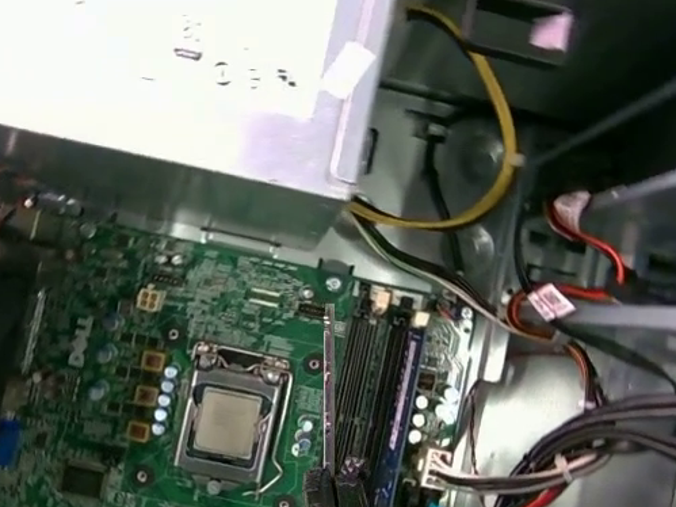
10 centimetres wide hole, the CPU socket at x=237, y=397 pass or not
Yes.

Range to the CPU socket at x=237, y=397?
~27.5 centimetres.

